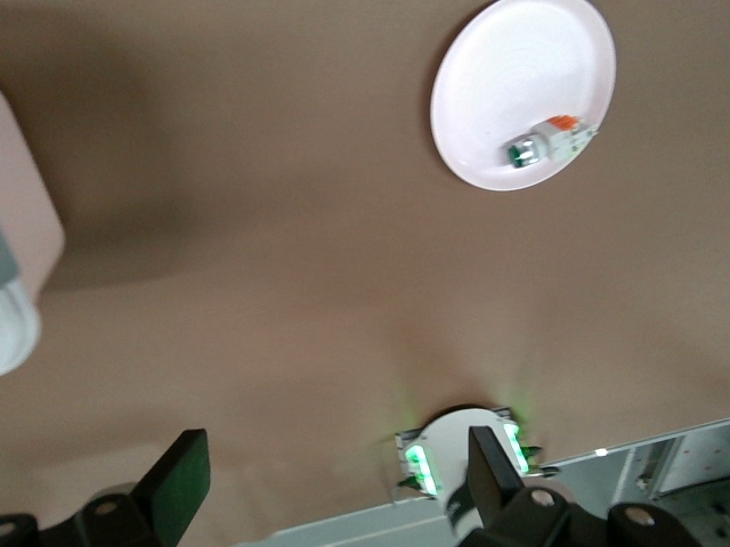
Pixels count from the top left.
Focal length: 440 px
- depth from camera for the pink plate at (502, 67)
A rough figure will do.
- 17 inches.
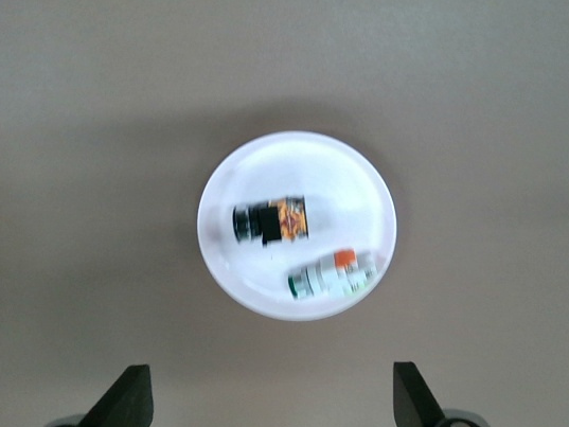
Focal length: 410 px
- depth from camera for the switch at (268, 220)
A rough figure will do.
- 14 inches.
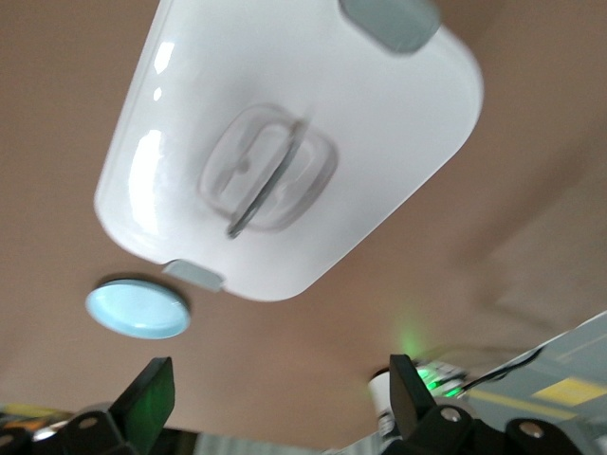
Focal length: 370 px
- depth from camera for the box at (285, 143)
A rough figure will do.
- 12 inches.
